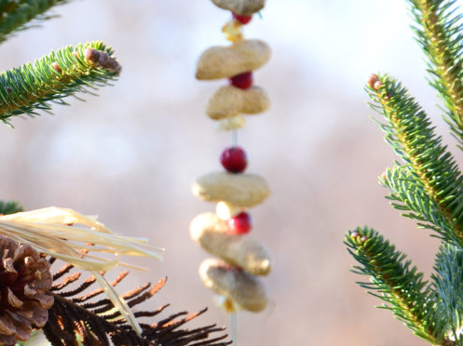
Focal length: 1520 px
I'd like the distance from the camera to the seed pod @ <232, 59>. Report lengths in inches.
About 30.7 inches.
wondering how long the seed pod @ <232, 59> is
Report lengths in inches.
My estimate is 1.6 inches.
